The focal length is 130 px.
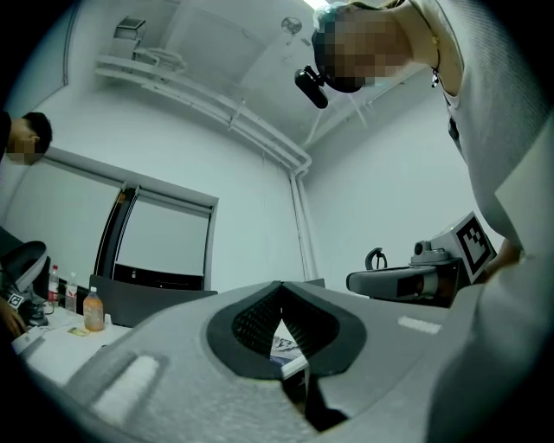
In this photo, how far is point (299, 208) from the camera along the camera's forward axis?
1.769 m

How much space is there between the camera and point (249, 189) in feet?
4.452

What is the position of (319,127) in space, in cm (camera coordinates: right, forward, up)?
(69.7, 185.7, 154.7)

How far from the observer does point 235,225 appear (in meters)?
1.094

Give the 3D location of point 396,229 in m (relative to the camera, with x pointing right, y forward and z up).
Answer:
(1.154, 1.021, -0.093)

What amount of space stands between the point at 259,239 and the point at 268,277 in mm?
363

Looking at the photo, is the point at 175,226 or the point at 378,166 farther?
the point at 378,166

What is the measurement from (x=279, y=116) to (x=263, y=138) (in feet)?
2.467

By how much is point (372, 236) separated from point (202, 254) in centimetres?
162.8

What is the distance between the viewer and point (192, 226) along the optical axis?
99.4cm

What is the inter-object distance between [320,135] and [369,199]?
1402mm

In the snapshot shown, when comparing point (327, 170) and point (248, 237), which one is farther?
point (327, 170)

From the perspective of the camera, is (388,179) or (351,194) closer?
(388,179)

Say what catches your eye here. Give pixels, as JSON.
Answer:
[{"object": "desk mat", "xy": [287, 345]}]

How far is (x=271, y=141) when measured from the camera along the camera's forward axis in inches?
62.12

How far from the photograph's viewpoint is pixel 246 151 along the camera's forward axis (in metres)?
1.552

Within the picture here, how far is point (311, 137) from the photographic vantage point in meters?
1.864

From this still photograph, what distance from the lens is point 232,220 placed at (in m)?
1.095
